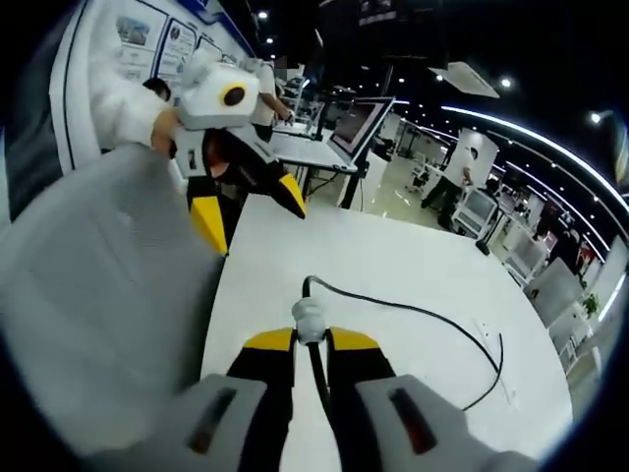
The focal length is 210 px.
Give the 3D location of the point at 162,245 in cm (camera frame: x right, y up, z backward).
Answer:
(-20.4, -1.1, -22.6)

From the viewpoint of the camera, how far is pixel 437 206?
141.30 inches

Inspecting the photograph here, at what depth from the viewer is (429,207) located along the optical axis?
369.8 cm

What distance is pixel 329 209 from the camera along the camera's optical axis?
0.655 metres

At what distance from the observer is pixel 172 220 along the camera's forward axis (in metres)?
0.249

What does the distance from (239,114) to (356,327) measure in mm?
343

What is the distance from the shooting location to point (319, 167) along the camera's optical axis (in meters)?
0.549

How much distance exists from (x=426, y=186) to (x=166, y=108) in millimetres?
4465

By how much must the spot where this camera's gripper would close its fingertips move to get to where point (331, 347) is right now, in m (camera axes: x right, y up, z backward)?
(0.005, 0.007, 0.033)

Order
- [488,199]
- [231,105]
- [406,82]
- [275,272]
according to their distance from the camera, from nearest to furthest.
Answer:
[231,105], [275,272], [488,199], [406,82]

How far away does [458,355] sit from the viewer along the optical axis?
28.8 centimetres

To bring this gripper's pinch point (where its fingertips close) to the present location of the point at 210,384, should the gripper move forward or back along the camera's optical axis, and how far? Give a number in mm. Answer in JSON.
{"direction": "back", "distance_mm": 76}

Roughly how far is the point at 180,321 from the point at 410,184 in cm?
503.6

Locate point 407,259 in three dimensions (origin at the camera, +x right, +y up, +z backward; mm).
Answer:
(258, -60, -531)

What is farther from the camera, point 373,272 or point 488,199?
point 488,199

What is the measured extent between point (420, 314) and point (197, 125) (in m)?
0.478

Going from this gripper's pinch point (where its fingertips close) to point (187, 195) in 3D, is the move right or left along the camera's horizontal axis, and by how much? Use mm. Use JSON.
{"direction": "left", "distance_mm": 115}

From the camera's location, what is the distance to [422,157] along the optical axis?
3.921 m

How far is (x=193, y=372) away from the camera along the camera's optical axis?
212 millimetres

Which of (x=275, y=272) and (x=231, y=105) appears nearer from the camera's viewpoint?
(x=231, y=105)

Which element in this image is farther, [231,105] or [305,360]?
[305,360]

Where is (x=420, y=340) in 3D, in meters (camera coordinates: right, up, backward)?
(0.197, -0.191, -0.313)

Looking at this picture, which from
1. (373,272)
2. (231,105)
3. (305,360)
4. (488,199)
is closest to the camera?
(231,105)

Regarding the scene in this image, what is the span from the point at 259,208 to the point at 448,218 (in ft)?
11.336

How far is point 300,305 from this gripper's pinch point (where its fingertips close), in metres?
0.022

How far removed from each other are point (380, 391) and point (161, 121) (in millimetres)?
289

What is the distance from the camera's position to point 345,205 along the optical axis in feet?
2.634
